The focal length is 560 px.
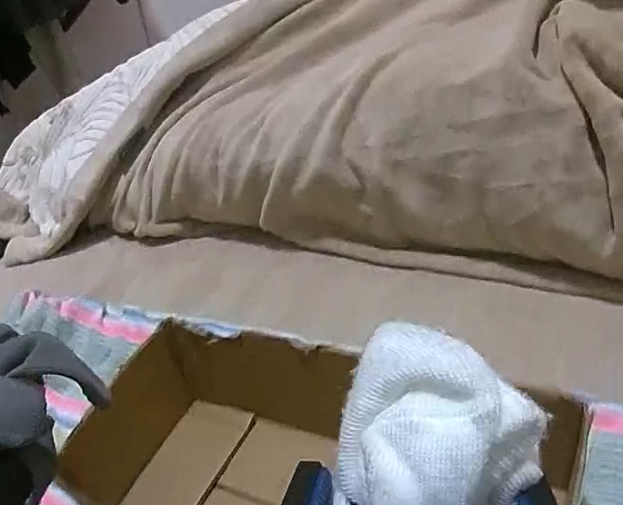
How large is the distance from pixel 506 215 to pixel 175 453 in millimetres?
301

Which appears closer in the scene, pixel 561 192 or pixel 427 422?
pixel 427 422

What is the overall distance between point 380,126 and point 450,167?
0.242 feet

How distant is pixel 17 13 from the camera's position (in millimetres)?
1358

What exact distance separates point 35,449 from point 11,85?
1.802 metres

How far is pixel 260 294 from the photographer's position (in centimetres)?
51.4

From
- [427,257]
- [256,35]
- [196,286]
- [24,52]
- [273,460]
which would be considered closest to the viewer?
[273,460]

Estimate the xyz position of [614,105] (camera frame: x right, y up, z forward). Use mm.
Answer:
(221, 118, 368)

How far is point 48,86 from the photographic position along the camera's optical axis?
5.564 ft

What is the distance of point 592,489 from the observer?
245mm

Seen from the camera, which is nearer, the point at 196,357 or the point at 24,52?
the point at 196,357

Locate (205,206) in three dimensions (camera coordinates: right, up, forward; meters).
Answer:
(-0.117, 0.051, 0.607)

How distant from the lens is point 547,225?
40.3cm

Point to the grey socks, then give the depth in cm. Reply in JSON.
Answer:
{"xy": [8, 389], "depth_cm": 18.2}

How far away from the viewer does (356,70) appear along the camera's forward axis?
0.520 metres

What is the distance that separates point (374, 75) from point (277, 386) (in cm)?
31.1

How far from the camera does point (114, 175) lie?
0.684 metres

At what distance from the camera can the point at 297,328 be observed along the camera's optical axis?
462mm
